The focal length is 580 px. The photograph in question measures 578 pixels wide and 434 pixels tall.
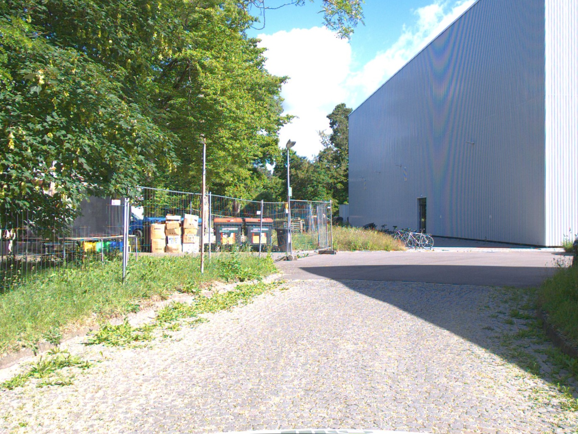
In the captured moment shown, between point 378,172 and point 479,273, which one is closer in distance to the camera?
point 479,273

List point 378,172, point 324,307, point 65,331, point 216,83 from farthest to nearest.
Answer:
point 378,172
point 216,83
point 324,307
point 65,331

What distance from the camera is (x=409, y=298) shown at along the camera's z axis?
1091 centimetres

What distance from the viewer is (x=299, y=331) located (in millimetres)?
7763

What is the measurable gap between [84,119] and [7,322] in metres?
3.18

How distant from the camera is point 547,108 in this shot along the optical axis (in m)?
28.5

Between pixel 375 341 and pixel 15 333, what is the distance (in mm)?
4103

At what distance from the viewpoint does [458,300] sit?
427 inches

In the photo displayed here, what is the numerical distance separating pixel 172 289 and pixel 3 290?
9.19ft

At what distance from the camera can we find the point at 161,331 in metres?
7.97

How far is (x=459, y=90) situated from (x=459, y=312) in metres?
32.6

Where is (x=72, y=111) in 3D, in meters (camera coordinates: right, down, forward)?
(-2.95, -1.37, 8.00)

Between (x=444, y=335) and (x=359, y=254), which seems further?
(x=359, y=254)

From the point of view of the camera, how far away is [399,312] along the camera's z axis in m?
9.30

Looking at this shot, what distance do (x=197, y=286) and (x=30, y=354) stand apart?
16.8 feet

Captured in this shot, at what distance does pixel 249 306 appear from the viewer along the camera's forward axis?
10.00 metres

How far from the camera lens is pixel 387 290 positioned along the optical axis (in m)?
12.1

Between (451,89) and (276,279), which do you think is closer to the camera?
(276,279)

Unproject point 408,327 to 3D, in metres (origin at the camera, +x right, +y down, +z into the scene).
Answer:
(1.66, 1.45, 8.06)

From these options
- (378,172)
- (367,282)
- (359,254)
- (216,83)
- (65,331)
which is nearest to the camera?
(65,331)

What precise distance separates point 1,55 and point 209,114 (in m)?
19.5

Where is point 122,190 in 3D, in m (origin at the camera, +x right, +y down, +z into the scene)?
(-2.53, -0.38, 8.92)

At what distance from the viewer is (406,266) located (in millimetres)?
17787
